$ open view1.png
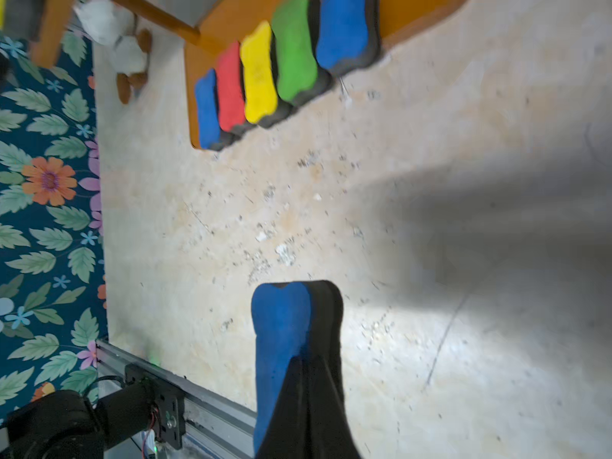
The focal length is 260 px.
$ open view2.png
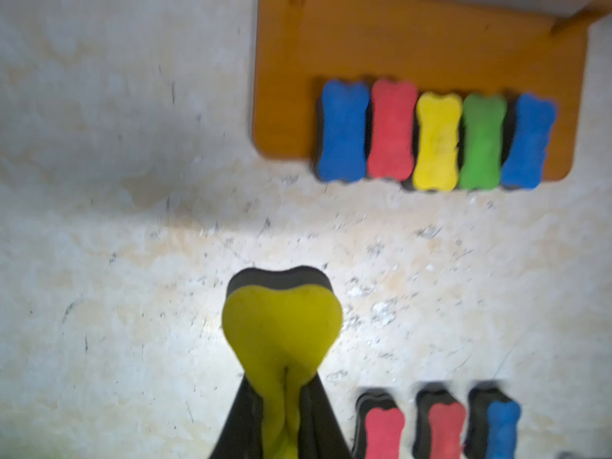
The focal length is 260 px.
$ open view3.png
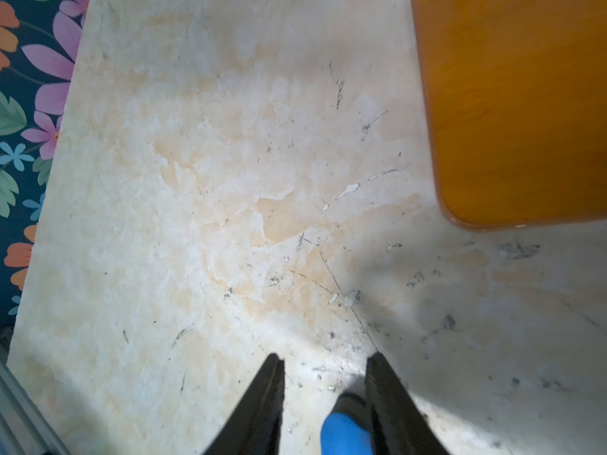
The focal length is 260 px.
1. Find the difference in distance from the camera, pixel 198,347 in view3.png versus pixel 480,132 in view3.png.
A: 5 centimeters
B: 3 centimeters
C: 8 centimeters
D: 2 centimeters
C
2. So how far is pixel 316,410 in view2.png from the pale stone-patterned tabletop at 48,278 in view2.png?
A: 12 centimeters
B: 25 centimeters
B
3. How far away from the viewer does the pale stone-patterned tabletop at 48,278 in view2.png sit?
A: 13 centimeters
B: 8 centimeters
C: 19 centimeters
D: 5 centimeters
C
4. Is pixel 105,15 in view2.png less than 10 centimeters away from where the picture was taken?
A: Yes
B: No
B
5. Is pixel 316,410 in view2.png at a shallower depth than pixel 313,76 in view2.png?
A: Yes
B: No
A
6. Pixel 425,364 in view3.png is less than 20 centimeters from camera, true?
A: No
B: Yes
B
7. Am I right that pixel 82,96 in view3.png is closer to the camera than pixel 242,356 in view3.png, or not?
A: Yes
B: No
B
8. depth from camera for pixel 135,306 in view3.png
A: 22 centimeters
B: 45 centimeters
A
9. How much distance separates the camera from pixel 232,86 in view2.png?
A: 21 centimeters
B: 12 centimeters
A
